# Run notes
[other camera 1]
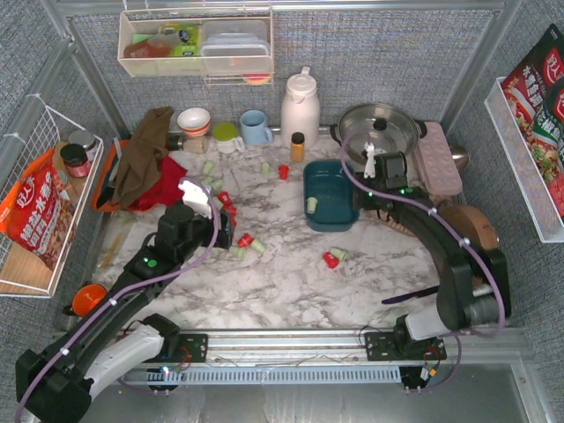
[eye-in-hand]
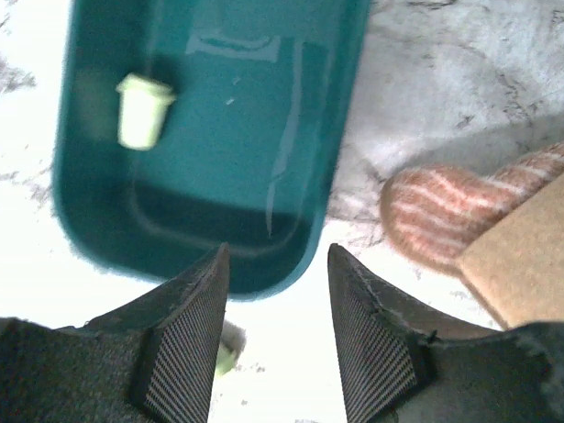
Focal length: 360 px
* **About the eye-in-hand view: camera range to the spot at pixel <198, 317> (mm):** 96
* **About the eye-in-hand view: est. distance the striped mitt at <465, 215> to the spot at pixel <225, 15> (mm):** 209
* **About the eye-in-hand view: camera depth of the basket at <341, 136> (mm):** 187
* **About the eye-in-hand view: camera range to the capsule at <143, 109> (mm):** 238
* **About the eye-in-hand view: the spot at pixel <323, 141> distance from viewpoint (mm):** 248
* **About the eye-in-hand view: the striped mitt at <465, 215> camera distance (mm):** 221
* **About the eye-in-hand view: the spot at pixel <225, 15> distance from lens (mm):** 251
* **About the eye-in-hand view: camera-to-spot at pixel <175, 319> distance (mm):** 77
